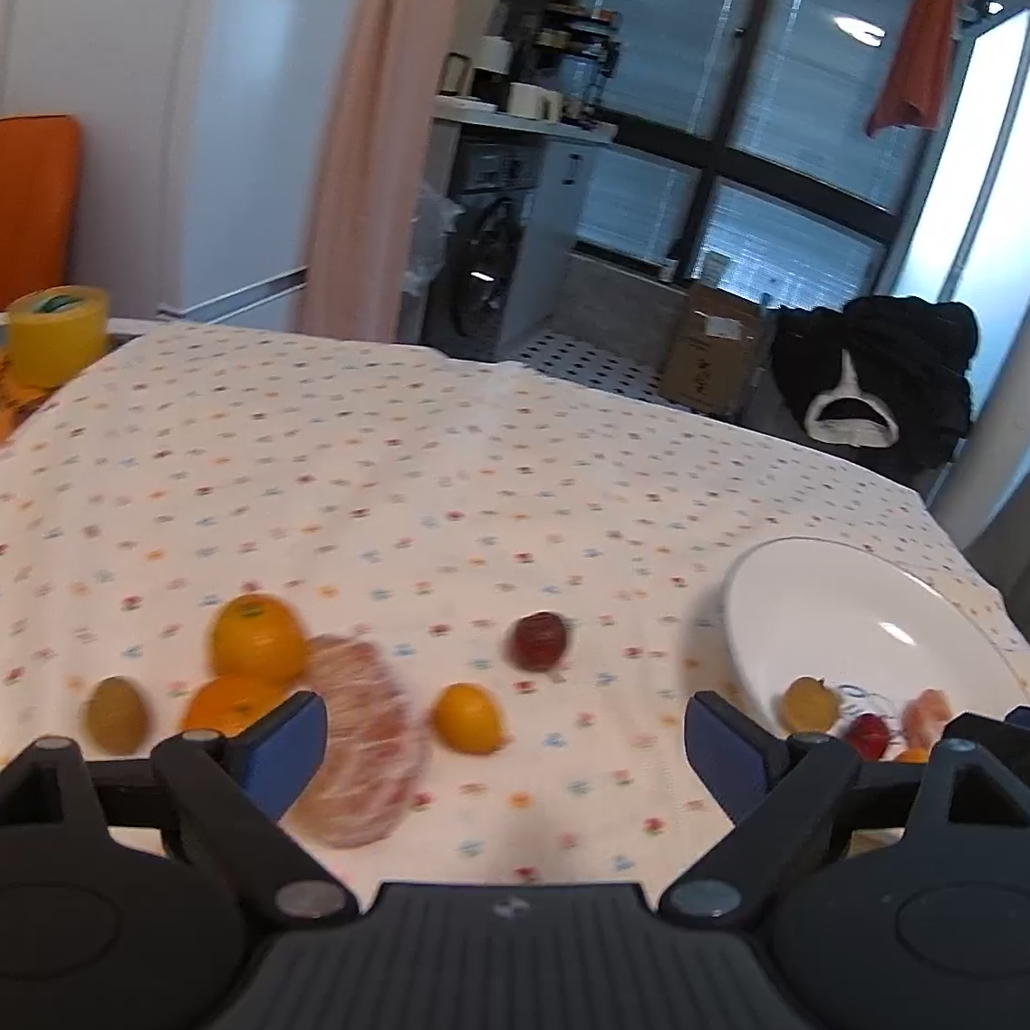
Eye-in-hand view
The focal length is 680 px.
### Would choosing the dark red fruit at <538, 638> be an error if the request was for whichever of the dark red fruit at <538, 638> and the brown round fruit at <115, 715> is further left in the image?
yes

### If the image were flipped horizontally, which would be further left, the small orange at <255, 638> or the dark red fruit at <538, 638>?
the dark red fruit

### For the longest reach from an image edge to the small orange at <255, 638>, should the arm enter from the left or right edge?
right

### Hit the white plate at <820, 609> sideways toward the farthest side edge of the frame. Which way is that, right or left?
left

